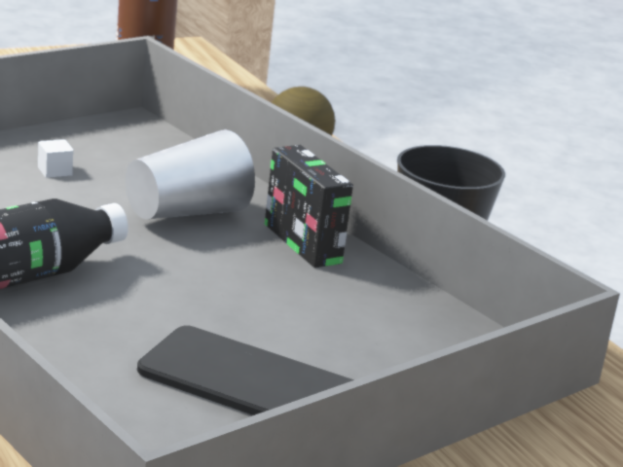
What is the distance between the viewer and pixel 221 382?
93.1 centimetres

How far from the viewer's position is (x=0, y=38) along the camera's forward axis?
3.421 m

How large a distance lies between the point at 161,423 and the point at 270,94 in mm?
650

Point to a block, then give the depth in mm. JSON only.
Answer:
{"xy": [55, 159], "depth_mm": 1214}

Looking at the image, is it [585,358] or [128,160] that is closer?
[585,358]

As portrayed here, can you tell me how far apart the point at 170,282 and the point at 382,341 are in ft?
0.564

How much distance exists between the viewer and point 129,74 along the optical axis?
1.372 meters

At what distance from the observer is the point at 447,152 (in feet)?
3.901

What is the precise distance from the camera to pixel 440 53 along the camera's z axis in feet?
12.184

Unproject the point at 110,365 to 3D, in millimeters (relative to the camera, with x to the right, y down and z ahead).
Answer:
(-138, 91, 950)

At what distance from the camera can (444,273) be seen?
1.104m

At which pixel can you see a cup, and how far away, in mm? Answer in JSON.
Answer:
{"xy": [193, 178], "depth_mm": 1129}

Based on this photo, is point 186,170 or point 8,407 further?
point 186,170

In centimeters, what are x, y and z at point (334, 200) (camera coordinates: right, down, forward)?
(1.8, -2.6, 109.7)

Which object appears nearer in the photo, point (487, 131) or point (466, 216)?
point (466, 216)

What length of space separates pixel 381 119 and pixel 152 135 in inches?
75.35

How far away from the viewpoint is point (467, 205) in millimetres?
1120

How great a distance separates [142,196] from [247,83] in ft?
1.322

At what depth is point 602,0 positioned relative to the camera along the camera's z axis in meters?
4.413
